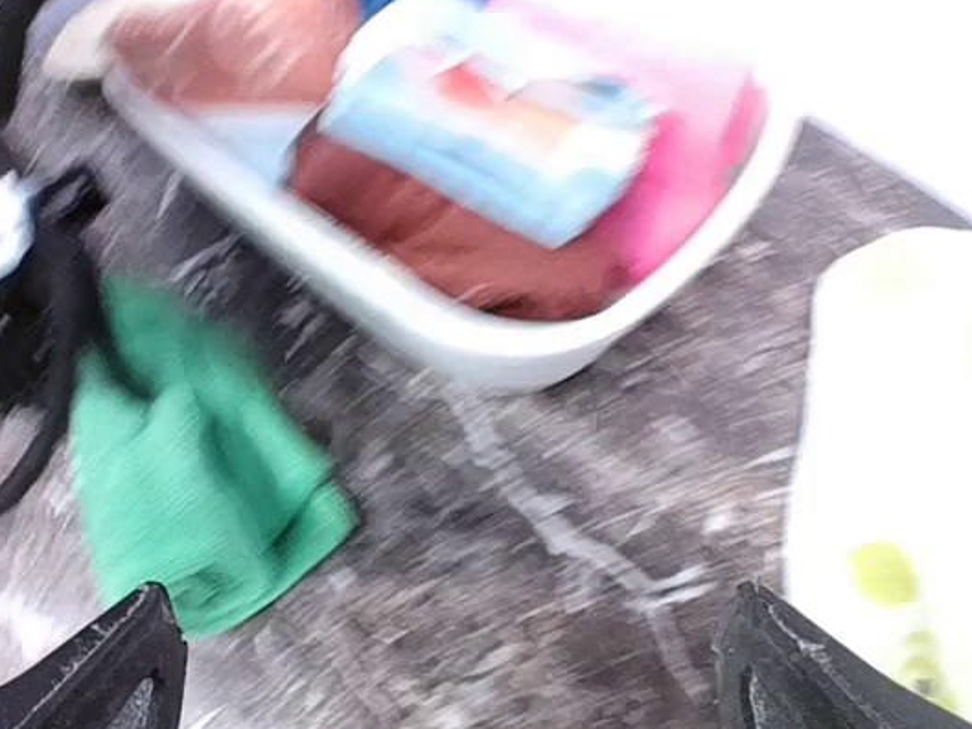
- forward distance from the jaw tips along the gripper's pointing direction to the green towel at (212, 501): 8.5 cm
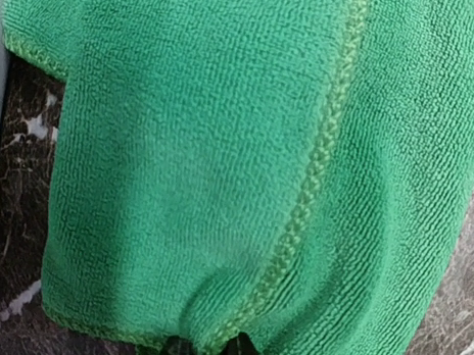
- forward distance from the jaw tips along the gripper's pointing direction to the green towel at (277, 77): 1.8 cm
